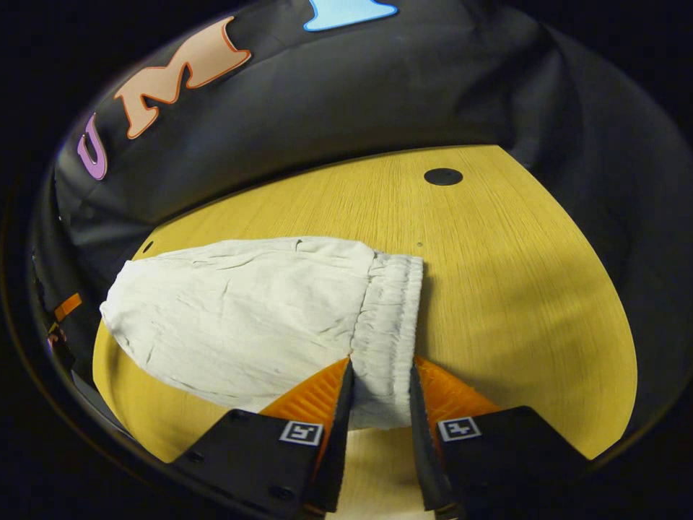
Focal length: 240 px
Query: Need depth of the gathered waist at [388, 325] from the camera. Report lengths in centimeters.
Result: Its depth is about 14 cm.
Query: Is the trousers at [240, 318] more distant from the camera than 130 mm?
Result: Yep.
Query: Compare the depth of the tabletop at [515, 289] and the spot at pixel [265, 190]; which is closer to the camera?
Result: The tabletop at [515, 289], it seems.
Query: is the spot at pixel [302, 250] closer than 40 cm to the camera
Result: Yep.
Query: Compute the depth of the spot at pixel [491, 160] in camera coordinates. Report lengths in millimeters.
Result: Its depth is about 286 mm.
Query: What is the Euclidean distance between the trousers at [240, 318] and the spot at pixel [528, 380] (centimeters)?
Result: About 25 cm, straight-line.
